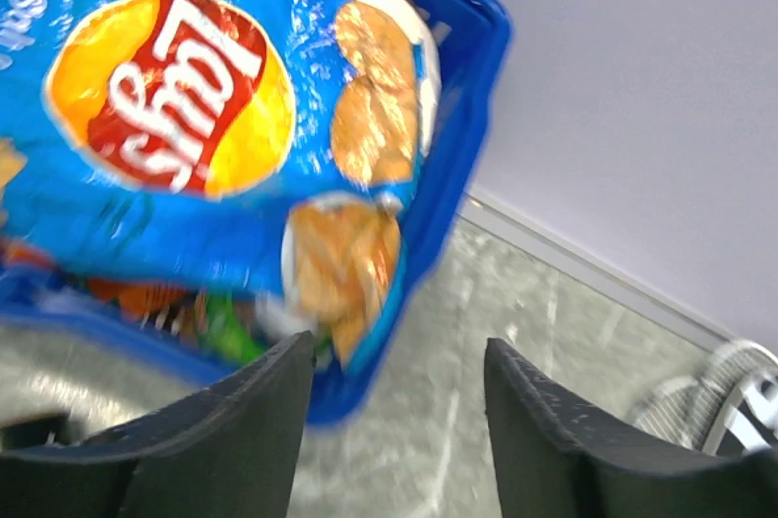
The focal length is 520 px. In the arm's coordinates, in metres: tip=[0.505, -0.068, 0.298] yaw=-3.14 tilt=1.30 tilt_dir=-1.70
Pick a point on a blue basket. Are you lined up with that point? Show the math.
Blue basket: at (470, 25)
Spot straight below the gripper: (328, 389)
Offset right in the picture ≈ 0.075 m
Offset up in the picture ≈ 0.243 m
Picture right, in the arm's axes = (cos(yaw), sin(yaw)) = (cos(-3.14), sin(-3.14)) = (-1.000, -0.002)
Picture up, in the arm's axes = (-sin(yaw), cos(yaw)) = (0.002, -1.000)
Move = offset right × picture right + offset up × picture up = 0.075 × (-1.000, -0.002) + 0.243 × (0.002, -1.000) = (-0.075, -0.243) m
Target = tip + move = (0.505, -0.068) + (-0.075, -0.243) = (0.430, -0.311) m
Length of the move = √((-0.075)² + (-0.243)²) = 0.254 m
Lined up (within 0.02 m)? 0.254 ≥ 0.02, so no
